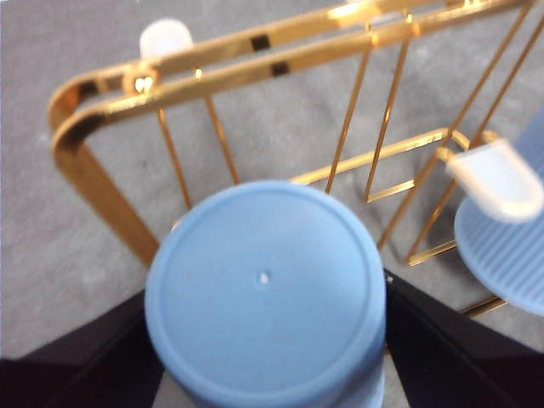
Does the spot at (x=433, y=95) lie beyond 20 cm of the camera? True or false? True
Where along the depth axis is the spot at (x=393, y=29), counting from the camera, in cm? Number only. 11.0
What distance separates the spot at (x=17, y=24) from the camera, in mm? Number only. 410
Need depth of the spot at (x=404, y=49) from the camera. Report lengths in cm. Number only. 31.8
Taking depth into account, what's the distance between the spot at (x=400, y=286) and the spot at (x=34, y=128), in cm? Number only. 33.8
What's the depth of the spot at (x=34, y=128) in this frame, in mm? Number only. 331
